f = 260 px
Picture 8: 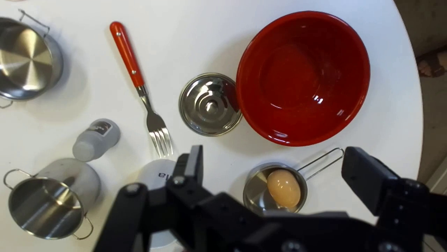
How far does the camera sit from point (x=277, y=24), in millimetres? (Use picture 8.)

Approximately 294 mm.

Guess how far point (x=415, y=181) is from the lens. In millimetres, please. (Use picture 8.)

Approximately 117 mm.

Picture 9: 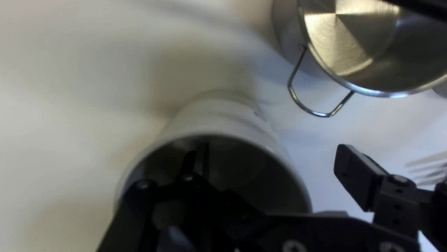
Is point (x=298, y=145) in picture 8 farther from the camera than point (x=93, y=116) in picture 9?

Yes.

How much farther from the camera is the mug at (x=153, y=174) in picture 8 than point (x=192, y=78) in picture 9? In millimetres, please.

155 mm.

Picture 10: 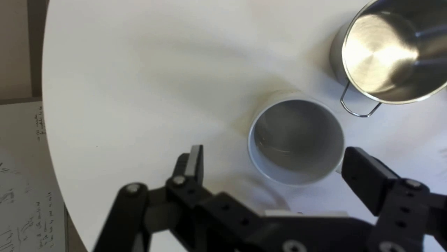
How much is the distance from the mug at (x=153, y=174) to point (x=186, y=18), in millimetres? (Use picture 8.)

Approximately 212 mm.

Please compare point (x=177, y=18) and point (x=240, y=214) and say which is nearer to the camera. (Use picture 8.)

Point (x=240, y=214).

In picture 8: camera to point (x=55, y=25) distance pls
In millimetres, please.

Approximately 334 mm.

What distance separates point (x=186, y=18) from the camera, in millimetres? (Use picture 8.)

Approximately 336 mm.

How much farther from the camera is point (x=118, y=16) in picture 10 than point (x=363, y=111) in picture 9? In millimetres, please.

134 mm.

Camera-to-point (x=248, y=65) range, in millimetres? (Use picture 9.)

Approximately 192 mm.

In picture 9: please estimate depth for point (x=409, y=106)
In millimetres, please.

Approximately 202 mm.

